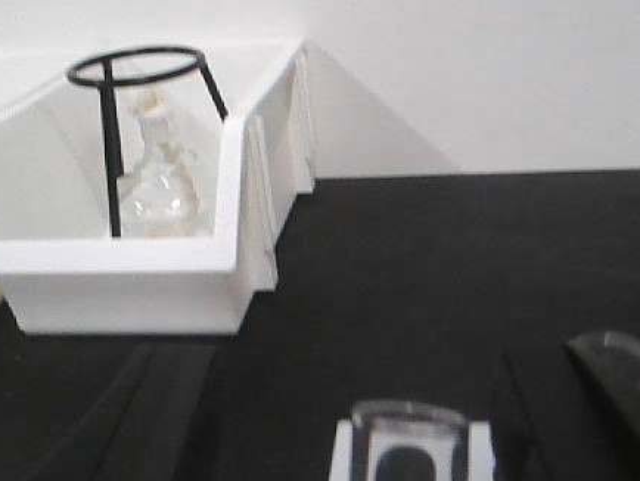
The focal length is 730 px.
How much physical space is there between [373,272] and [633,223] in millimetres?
176

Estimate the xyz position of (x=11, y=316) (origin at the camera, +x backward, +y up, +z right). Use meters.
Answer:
(-0.451, -0.045, -0.183)

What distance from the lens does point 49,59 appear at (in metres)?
0.574

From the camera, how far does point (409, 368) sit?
1.211 feet

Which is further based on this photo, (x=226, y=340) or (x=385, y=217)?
(x=385, y=217)

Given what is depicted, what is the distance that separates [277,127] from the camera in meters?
0.475

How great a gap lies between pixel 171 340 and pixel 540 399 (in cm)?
34.7

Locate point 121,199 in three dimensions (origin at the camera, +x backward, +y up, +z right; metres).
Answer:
(-0.443, 0.024, -0.118)

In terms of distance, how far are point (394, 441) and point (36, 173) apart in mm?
362

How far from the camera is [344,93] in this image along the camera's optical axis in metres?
0.558

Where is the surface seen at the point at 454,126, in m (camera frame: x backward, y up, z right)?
(-0.557, 0.088, 0.104)

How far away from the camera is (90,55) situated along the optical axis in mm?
570

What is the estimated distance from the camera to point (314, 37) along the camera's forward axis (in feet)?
1.775

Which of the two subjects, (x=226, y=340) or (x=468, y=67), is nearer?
(x=226, y=340)

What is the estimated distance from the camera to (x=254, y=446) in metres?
0.333

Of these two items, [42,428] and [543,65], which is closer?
[42,428]

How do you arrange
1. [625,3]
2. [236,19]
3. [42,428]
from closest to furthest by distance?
[42,428] → [625,3] → [236,19]

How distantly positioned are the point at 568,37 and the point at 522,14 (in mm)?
37

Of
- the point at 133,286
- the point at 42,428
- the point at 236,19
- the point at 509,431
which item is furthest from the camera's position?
the point at 236,19

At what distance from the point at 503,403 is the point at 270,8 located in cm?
48.3

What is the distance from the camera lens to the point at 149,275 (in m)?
0.374

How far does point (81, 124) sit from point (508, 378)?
464 millimetres

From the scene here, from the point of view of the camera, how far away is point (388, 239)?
1.598 feet
